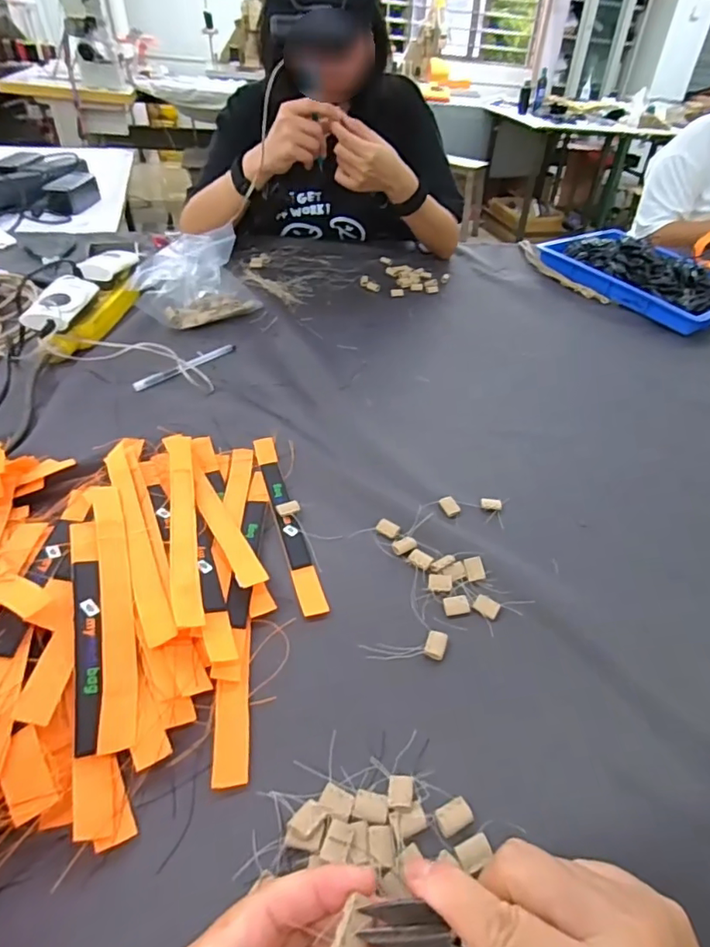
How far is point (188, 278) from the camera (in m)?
0.67
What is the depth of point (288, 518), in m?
0.47
